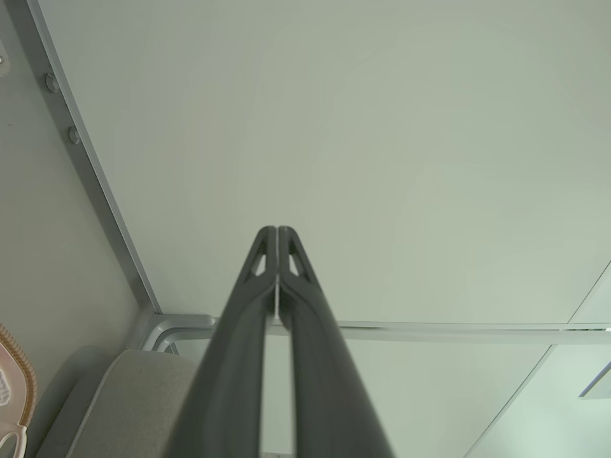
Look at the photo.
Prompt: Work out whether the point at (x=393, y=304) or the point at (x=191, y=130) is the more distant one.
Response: point at (x=393, y=304)

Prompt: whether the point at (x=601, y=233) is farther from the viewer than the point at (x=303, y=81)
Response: Yes.

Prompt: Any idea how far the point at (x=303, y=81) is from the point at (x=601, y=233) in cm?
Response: 69.4

